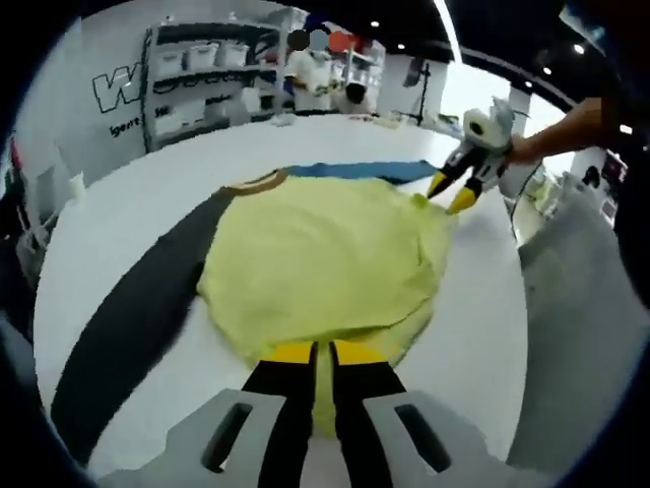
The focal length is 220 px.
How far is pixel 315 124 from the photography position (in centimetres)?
96.5

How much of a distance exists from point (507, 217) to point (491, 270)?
0.264 m

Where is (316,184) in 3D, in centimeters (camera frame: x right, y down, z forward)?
(-2.2, -10.1, 36.0)

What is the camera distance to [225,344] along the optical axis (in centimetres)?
14.1

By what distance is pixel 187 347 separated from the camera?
0.132m

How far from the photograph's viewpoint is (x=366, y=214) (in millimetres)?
297

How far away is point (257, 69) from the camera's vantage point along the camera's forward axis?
163.9 centimetres

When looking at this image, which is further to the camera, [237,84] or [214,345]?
[237,84]

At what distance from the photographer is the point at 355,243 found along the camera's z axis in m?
0.244

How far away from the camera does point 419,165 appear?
551 mm

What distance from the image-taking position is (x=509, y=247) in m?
0.276

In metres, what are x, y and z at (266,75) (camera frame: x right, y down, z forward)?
(-0.893, -2.381, 2.292)

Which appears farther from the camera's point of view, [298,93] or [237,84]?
[237,84]

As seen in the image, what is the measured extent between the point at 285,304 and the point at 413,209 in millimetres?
252

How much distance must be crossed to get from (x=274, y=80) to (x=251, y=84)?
0.398 metres

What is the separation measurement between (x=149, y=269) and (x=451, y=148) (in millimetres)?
1256

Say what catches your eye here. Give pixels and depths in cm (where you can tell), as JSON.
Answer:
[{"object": "dark grey sleeve", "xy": [132, 315]}, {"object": "white round table", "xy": [122, 203]}, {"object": "brown collar", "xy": [254, 183], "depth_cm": 34.9}, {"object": "blue sleeve", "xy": [355, 171], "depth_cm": 43.2}]

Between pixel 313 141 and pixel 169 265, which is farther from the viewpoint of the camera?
pixel 313 141
